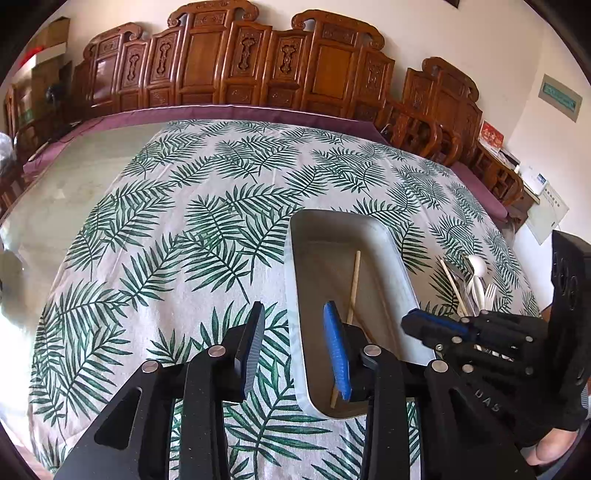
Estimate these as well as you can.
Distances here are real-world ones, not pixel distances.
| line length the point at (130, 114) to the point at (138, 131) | 73.6 centimeters. |
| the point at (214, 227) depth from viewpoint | 28.0 centimeters. |
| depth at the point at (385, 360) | 6.8 centimeters. |
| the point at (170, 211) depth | 28.3 centimeters. |
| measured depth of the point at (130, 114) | 82.4 centimeters. |
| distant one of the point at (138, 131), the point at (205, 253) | The point at (138, 131). |
